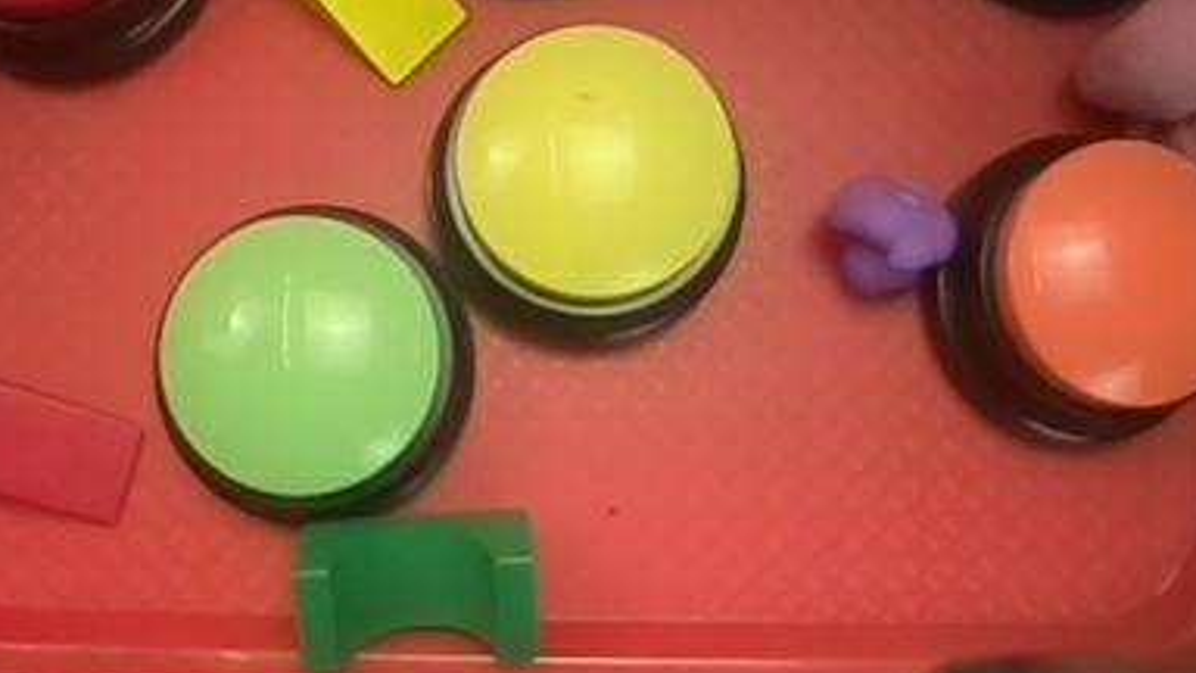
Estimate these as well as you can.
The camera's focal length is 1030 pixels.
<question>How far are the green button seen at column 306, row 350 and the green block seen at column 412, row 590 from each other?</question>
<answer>approx 6.9 cm</answer>
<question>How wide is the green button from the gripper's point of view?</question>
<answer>Something like 8.0 cm.</answer>
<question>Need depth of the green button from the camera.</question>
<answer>25.8 cm from the camera.</answer>
